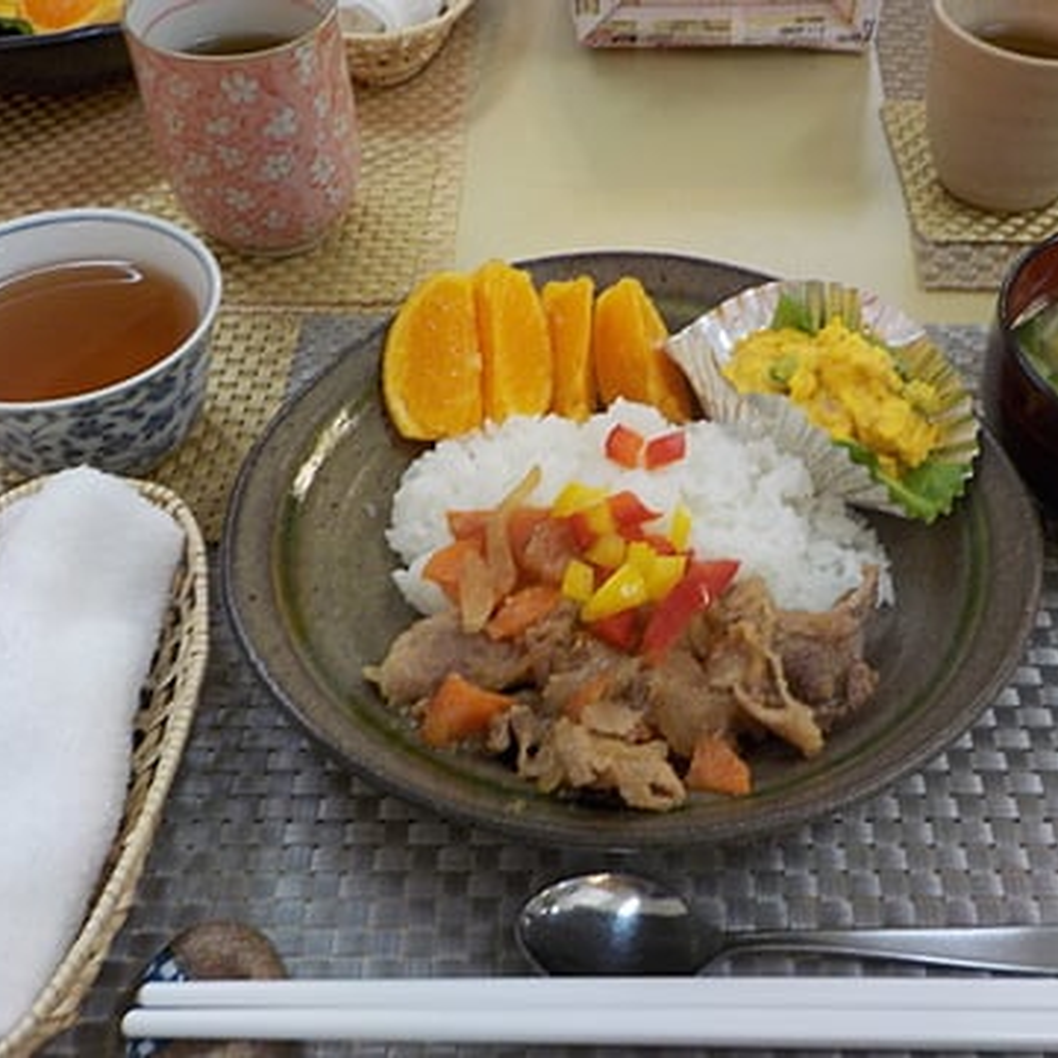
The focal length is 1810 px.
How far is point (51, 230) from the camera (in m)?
0.502
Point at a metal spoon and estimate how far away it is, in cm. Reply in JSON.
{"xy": [695, 944], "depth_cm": 39.3}
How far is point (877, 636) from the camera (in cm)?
44.9
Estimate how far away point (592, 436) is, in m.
0.487
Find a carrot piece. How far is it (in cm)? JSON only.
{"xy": [459, 712], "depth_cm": 41.7}
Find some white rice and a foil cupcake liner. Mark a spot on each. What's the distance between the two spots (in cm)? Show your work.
White rice: pixel (706, 486), depth ≈ 47.4 cm
Foil cupcake liner: pixel (794, 421), depth ≈ 48.0 cm
Gap in the image plane ≈ 2.9 cm
Depth gap = 48.0 - 47.4 = 0.6 cm
Distance = √(gap in the image plane² + depth gap²) = √(2.9² + 0.6²) = 3.0 cm
